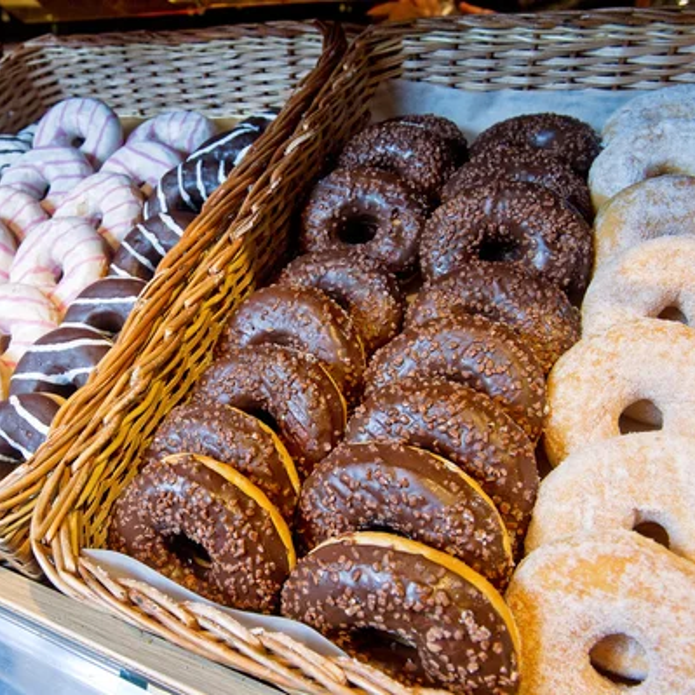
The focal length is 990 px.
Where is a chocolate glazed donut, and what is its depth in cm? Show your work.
Position in the image: (404, 504)
Opposite edges: (309, 476), (511, 540)
Apparent span = sqrt((511 - 309)^2 + (540 - 476)^2) = 212 px
Physical span ≈ 9.4 cm
Depth = focal length * physical span / apparent span = 990 * 9.4 / 212 = 43.9 cm
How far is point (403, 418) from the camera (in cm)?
47.5
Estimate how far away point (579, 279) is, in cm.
57.5
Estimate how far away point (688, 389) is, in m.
0.481
